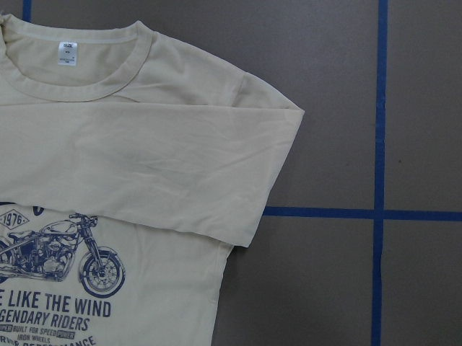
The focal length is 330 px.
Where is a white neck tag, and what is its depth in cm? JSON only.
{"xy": [68, 48], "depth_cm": 37.4}
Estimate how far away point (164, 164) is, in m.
0.360
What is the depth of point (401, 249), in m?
0.351
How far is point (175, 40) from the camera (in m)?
0.364
